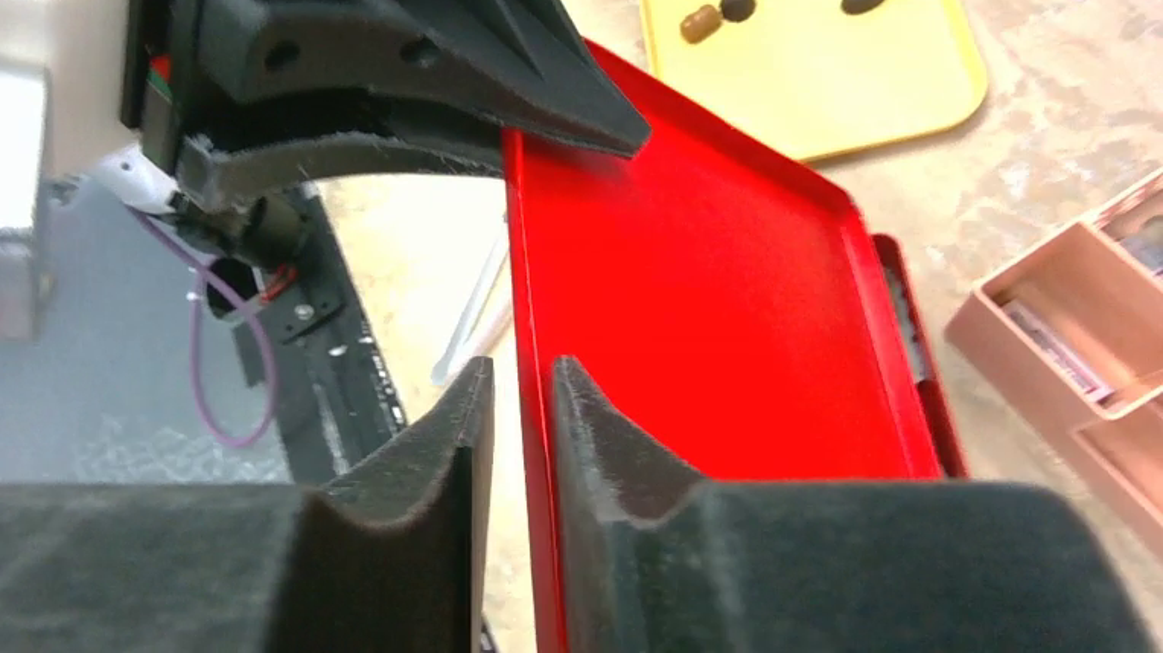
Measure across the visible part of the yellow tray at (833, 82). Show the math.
Actual size: about 23.9 cm
Edges: (646, 41), (973, 41)
Size in pixels = 973 - 646 = 327 px
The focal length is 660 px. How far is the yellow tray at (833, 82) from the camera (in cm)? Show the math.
Distance = focal length * actual size / size in pixels = 660 * 23.9 / 327 = 48.2 cm
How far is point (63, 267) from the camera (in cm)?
74.1
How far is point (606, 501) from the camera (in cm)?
7.0
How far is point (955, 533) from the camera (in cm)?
3.2
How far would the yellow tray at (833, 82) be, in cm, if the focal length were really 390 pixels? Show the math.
Distance = focal length * actual size / size in pixels = 390 * 23.9 / 327 = 28.5 cm
